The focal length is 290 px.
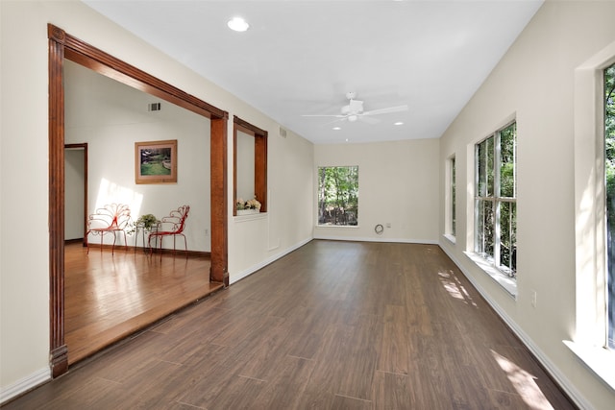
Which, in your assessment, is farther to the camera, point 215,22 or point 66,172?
point 66,172

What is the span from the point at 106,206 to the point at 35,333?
5231mm

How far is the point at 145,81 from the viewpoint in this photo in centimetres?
272

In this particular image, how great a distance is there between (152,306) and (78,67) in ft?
19.9

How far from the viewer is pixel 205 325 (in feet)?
9.05

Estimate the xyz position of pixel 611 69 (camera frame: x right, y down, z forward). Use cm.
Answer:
(175, -78, 168)

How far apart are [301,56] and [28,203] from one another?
253 cm

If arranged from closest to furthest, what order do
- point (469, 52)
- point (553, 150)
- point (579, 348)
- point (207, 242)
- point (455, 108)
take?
1. point (579, 348)
2. point (553, 150)
3. point (469, 52)
4. point (455, 108)
5. point (207, 242)

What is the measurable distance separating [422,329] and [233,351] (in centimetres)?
165

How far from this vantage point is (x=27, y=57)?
70.6 inches

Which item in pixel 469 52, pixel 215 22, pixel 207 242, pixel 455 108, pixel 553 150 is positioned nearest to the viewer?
pixel 553 150

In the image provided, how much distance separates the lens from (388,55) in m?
2.96

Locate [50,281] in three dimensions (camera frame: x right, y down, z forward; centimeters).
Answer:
(-169, 51, 193)

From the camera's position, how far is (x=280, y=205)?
19.2 ft

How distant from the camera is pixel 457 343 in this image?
94.6 inches

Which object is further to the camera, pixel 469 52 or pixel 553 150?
pixel 469 52

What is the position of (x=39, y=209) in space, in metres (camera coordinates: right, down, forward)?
(-1.71, 0.03, 1.87)

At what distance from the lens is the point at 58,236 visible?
6.46 feet

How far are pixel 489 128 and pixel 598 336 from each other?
2.39m

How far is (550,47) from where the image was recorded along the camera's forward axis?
2061 mm

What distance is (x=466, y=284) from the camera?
3994 mm

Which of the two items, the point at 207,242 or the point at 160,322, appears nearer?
the point at 160,322

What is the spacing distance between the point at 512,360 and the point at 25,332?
3268 millimetres
